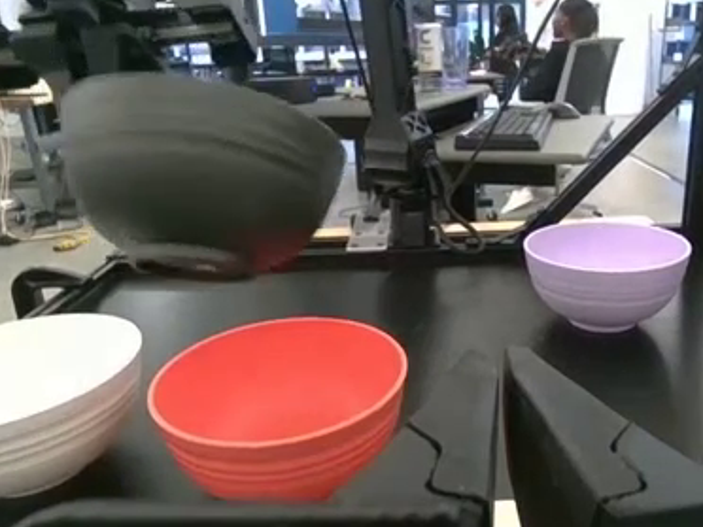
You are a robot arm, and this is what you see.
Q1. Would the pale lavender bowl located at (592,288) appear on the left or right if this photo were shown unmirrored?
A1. Right.

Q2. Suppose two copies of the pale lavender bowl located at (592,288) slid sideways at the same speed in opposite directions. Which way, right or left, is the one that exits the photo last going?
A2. Left.

